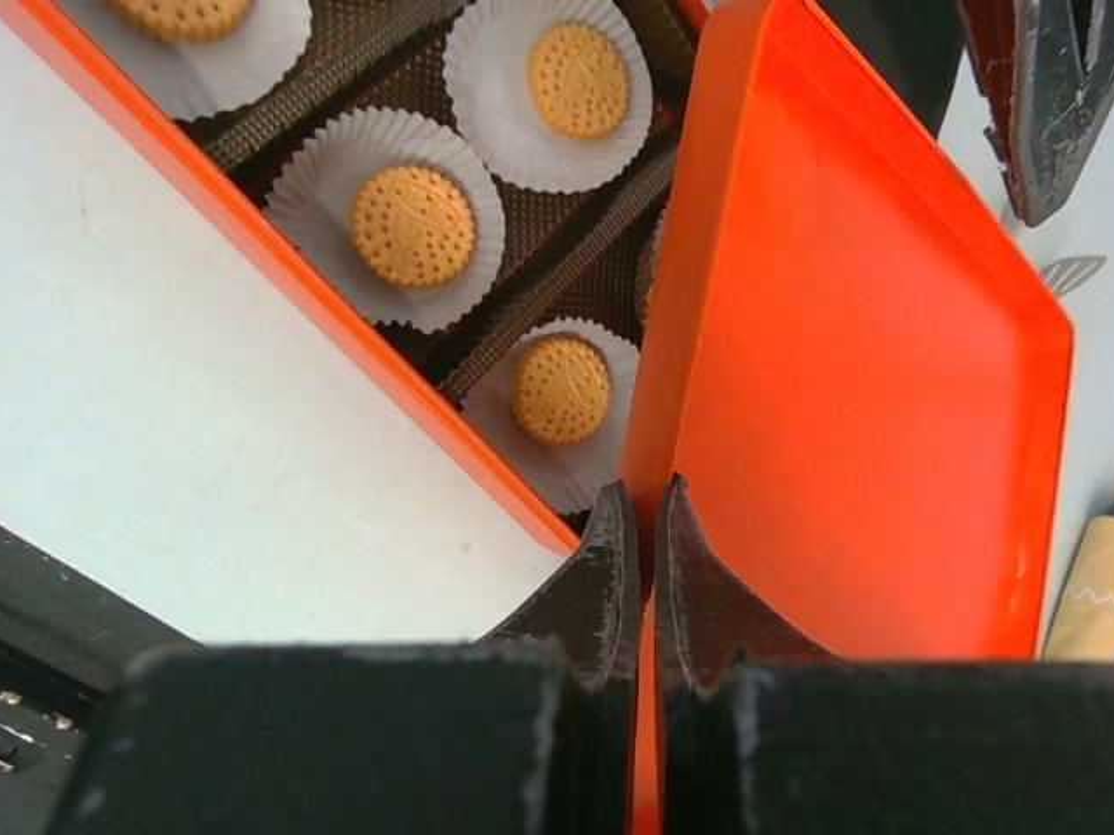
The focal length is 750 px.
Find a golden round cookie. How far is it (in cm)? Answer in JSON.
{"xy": [411, 207], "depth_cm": 29.2}
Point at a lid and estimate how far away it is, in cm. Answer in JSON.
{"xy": [852, 390], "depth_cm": 21.4}
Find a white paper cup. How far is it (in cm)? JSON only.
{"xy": [543, 160], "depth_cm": 32.4}
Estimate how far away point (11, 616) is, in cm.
24.7
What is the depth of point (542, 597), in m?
0.091
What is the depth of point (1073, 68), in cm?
17.2
